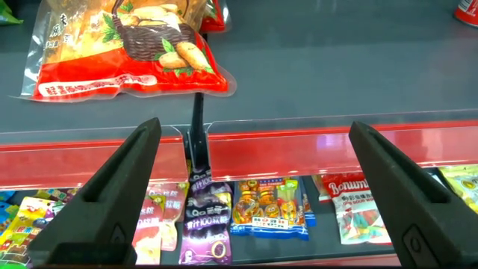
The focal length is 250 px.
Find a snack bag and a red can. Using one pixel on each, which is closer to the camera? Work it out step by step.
Snack bag: pixel (123, 45), depth: about 21.9 cm
Red can: pixel (461, 15), depth: about 30.9 cm
Comparison: 21.9 < 30.9
Answer: snack bag
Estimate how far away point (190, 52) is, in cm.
22.0
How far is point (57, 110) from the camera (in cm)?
21.9
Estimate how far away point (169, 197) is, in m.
0.562
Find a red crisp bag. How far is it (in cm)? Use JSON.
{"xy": [216, 21], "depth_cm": 31.1}
